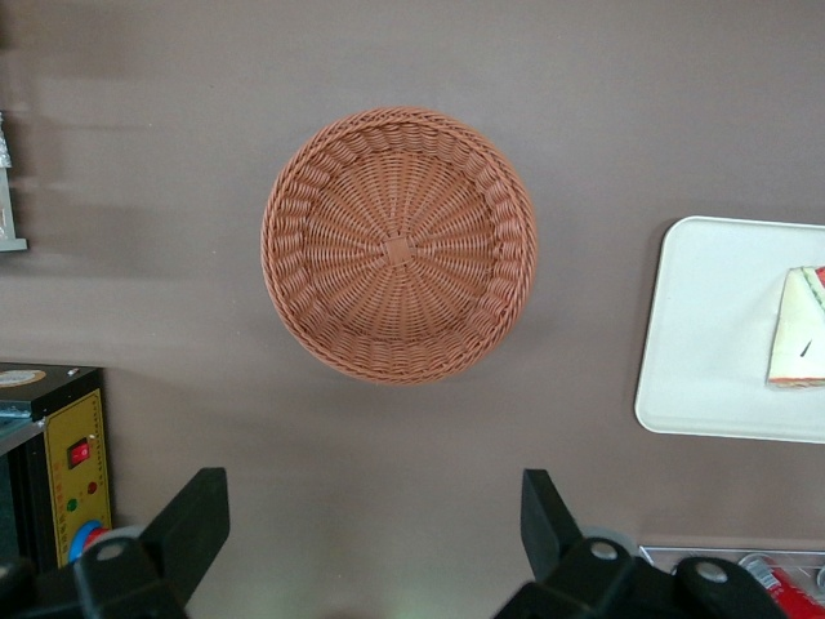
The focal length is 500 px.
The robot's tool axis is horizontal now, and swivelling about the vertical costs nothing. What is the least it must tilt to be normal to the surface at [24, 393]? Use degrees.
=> about 1°
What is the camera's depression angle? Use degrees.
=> about 80°
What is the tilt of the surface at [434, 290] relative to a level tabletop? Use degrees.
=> about 1°
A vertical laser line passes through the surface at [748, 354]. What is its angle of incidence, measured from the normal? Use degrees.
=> about 0°
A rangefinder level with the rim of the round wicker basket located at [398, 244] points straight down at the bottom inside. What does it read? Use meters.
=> about 0.047 m
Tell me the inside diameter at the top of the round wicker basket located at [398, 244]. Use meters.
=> about 0.277 m
